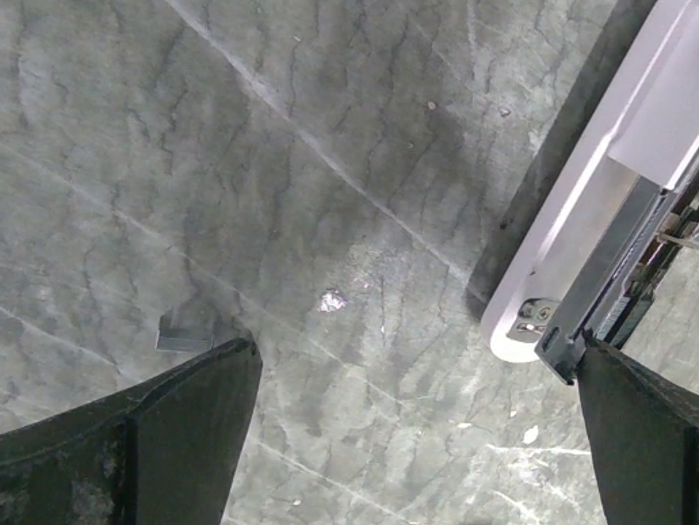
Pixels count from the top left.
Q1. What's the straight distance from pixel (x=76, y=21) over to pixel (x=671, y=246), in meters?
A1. 0.129

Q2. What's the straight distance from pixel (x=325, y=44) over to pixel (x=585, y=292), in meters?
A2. 0.082

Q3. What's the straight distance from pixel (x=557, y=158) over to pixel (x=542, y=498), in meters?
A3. 0.141

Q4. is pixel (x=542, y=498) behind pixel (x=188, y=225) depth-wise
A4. yes

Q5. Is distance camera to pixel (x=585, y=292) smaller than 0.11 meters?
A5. no

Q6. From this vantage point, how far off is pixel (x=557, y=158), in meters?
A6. 0.146

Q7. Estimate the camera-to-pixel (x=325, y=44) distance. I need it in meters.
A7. 0.123

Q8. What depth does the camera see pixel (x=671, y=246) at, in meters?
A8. 0.125

